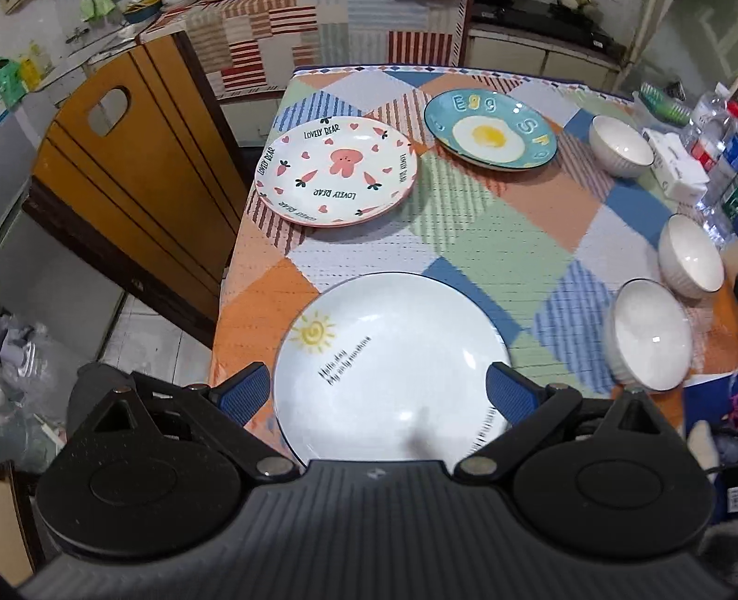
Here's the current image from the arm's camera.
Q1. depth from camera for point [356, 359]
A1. It's roughly 31.3 centimetres from the lens.

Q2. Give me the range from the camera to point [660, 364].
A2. Point [660, 364] sits about 27.5 centimetres away.

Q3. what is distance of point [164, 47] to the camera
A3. Estimated at 37.9 centimetres.

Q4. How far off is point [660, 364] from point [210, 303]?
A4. approx 71.0 centimetres

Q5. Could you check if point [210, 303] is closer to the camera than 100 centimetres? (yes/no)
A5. Yes

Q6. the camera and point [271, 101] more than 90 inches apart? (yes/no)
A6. No

